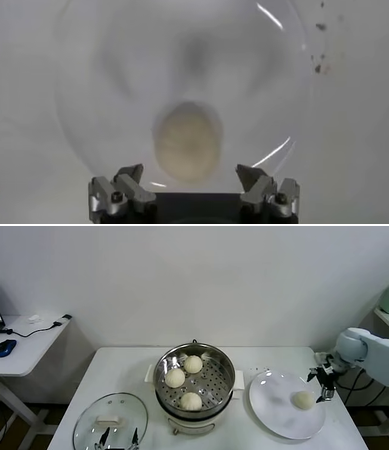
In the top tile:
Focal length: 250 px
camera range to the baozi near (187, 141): 33 cm
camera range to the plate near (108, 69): 30 cm
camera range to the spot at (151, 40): 31 cm
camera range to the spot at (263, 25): 32 cm
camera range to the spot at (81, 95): 29 cm
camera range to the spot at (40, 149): 30 cm
